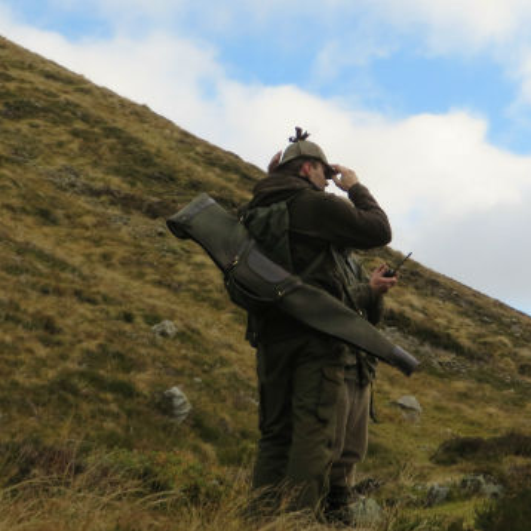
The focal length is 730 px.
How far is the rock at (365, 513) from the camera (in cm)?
518.4
